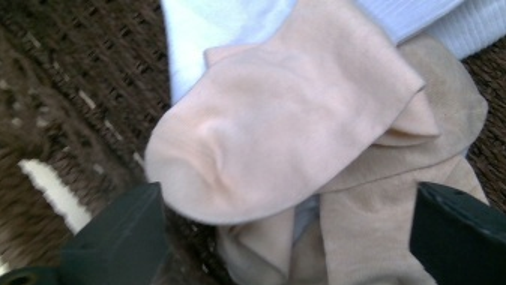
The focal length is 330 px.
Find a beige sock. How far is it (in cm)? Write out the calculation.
Position in the image: (295, 102)
Opposite edges: (169, 205), (382, 33)
Size in pixels = sqrt((382 - 169)^2 + (205 - 33)^2) = 274 px
Physical size: about 11.5 cm
Depth = focal length * physical size / size in pixels = 330 * 11.5 / 274 = 13.9 cm
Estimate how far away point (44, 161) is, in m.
0.13
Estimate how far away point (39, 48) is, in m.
0.20
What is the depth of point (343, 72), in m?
0.14
